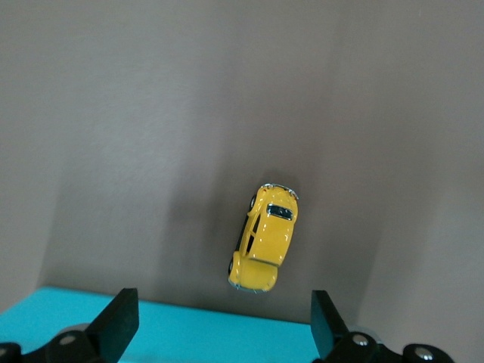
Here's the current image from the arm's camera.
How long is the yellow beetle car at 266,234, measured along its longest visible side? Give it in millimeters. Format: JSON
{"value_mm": 106}
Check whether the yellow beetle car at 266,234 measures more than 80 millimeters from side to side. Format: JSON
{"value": false}
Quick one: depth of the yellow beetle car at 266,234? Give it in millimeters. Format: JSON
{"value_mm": 263}
